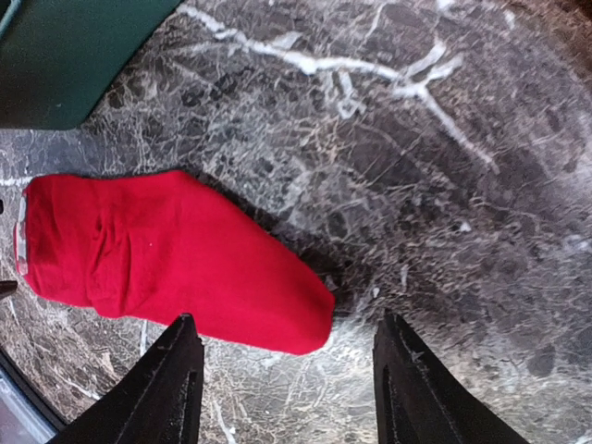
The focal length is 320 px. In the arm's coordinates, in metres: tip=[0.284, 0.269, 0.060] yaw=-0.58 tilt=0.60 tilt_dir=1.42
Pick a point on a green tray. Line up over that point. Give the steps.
Green tray: at (65, 48)
Going straight down, the gripper lands at: (322, 290)
Gap right in the image ~ -0.109 m
Gap up in the image ~ 0.108 m
Image right, in the arm's axes = (cos(yaw), sin(yaw)) = (cos(-0.58), sin(-0.58)) = (0.836, -0.548)
Image up, in the arm's axes = (-sin(yaw), cos(yaw)) = (0.548, 0.836)
Move = gap right * image right + gap up * image up = -0.109 * (0.836, -0.548) + 0.108 * (0.548, 0.836) = (-0.032, 0.150) m
Goal = tip + move = (0.284, 0.269) + (-0.032, 0.150) = (0.252, 0.419) m
Distance to move = sqrt((-0.032)**2 + 0.150**2) = 0.153 m
Lined up to begin with (within 0.02 m)? 0.153 >= 0.02, so no
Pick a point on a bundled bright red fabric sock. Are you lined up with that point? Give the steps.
Bundled bright red fabric sock: at (154, 249)
Going straight down, the gripper lands at: (322, 290)
Gap right in the image ~ -0.079 m
Gap up in the image ~ 0.013 m
Image right, in the arm's axes = (cos(yaw), sin(yaw)) = (cos(-0.58), sin(-0.58)) = (0.836, -0.548)
Image up, in the arm's axes = (-sin(yaw), cos(yaw)) = (0.548, 0.836)
Move = gap right * image right + gap up * image up = -0.079 * (0.836, -0.548) + 0.013 * (0.548, 0.836) = (-0.059, 0.054) m
Goal = tip + move = (0.284, 0.269) + (-0.059, 0.054) = (0.225, 0.323) m
Distance to move = sqrt((-0.059)**2 + 0.054**2) = 0.080 m
Lined up (within 0.02 m)? 0.080 >= 0.02, so no
